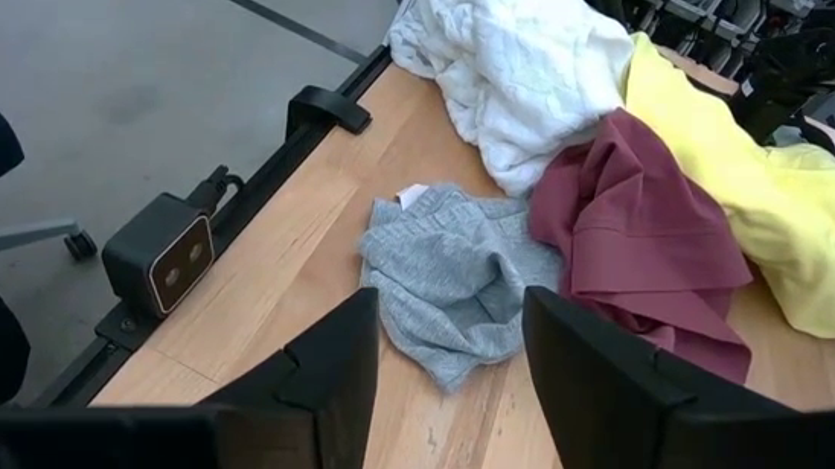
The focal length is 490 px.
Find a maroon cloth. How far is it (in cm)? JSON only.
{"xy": [643, 242], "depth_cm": 34.4}
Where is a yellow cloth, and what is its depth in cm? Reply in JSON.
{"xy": [765, 195], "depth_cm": 34.4}
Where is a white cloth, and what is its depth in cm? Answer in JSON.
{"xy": [512, 44], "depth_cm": 38.3}
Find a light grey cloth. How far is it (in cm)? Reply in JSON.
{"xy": [454, 274], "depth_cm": 28.8}
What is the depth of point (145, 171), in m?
1.314
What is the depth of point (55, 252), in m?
1.123
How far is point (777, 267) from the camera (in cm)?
35.8
